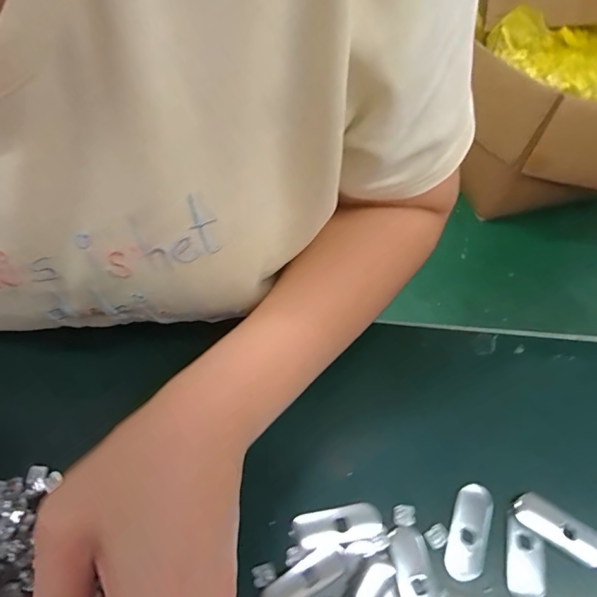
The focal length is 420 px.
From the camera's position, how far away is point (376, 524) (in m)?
0.24

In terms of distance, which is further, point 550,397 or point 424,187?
point 550,397

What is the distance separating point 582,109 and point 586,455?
3.317ft

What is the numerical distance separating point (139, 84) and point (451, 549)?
278 mm

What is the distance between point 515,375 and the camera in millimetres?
295

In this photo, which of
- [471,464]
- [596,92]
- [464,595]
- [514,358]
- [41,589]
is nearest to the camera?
[41,589]

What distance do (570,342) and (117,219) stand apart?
0.31m

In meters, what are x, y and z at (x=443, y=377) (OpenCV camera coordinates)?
(0.101, 0.055, 0.294)

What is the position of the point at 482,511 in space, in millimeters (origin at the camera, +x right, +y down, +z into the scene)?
(109, 126, 249)

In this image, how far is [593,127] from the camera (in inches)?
38.48

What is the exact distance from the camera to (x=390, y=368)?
0.972 ft

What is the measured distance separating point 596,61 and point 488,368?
1033 millimetres

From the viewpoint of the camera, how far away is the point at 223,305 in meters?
0.24

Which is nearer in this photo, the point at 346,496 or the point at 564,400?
the point at 346,496

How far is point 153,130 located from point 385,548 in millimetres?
245

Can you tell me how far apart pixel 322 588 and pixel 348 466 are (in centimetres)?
6.5

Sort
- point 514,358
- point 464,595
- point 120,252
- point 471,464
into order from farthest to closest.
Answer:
point 514,358
point 471,464
point 464,595
point 120,252

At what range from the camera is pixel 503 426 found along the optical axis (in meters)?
0.28

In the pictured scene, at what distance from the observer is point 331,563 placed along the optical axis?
0.23 meters

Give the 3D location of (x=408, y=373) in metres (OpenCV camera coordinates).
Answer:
(0.077, 0.053, 0.295)

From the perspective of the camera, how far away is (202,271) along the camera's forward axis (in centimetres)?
20.9

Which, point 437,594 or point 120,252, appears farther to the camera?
point 437,594

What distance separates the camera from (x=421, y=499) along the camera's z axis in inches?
9.97
